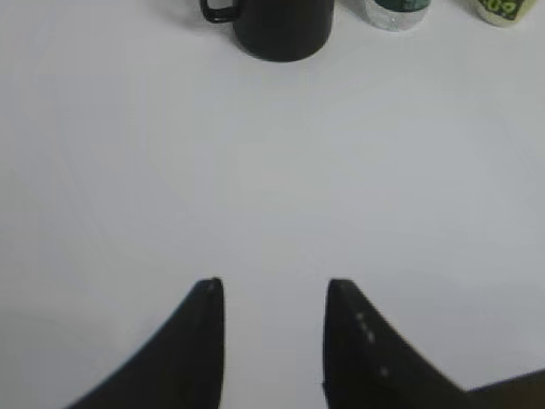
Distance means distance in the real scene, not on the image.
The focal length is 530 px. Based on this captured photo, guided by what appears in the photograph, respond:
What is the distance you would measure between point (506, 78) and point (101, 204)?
1.136 feet

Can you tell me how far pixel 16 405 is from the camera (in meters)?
0.31

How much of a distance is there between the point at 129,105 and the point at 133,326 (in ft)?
0.59

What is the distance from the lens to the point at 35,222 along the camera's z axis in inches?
14.32

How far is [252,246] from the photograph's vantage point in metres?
0.36

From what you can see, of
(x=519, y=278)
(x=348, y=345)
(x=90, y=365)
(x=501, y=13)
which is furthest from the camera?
(x=501, y=13)

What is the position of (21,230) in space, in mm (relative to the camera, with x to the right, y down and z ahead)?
(-171, 17, 360)

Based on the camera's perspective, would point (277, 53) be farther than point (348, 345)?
Yes

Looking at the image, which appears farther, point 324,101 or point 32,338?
point 324,101

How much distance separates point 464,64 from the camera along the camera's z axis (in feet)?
1.50

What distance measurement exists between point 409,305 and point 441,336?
26 mm

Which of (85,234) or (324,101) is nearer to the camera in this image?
(85,234)

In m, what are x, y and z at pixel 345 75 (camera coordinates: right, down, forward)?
(0.062, -0.109, 0.445)

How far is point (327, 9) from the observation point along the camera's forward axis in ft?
1.41

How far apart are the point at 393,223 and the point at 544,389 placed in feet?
0.43

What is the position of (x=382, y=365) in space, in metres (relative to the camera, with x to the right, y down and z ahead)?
(0.017, 0.025, 0.084)

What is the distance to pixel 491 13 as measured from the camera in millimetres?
476

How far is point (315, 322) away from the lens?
33.9cm

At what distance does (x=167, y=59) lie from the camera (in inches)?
17.58

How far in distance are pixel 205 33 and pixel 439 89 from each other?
0.684 ft

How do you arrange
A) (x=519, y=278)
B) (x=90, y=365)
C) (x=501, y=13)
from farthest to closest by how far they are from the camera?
(x=501, y=13)
(x=519, y=278)
(x=90, y=365)

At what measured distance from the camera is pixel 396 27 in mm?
469

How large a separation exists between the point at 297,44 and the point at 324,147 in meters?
0.10
